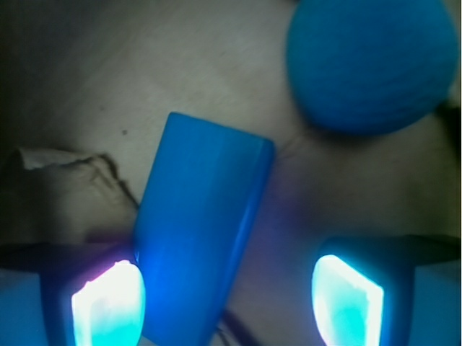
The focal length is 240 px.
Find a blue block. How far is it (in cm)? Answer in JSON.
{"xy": [209, 176], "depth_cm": 7.3}
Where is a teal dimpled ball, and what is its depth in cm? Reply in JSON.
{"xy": [372, 63], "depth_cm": 4.8}
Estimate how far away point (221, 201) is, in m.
0.073
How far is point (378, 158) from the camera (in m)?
0.078
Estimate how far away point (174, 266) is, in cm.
7.6
